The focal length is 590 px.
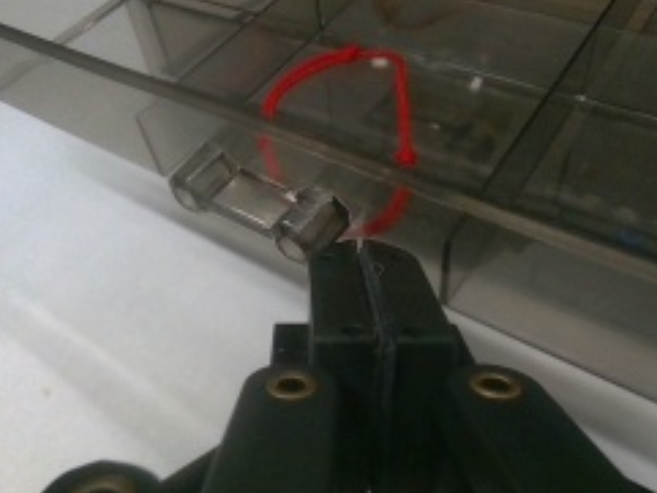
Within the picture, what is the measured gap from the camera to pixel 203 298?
19.9 cm

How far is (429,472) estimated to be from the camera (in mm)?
77

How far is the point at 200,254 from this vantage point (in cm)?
21.2

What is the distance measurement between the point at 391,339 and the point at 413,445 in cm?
1.5

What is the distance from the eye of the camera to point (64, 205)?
237 mm

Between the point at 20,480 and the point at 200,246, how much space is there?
94 mm

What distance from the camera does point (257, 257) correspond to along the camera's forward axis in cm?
20.8

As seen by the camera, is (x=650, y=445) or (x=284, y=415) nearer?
(x=284, y=415)

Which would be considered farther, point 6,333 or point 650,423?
point 6,333

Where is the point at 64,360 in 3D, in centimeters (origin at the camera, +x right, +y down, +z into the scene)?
(-8.6, 3.8, 18.8)

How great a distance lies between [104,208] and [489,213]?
19.0 centimetres

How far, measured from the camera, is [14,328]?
0.654 feet

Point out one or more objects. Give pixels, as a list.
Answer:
- red ring (402, 121)

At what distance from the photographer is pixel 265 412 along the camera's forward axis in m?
0.065

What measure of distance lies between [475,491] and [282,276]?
0.142 metres

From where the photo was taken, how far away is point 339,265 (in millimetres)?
94

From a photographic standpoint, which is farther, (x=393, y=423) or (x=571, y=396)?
(x=571, y=396)

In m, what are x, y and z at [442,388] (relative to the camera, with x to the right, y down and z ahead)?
(0.014, 0.017, 0.073)
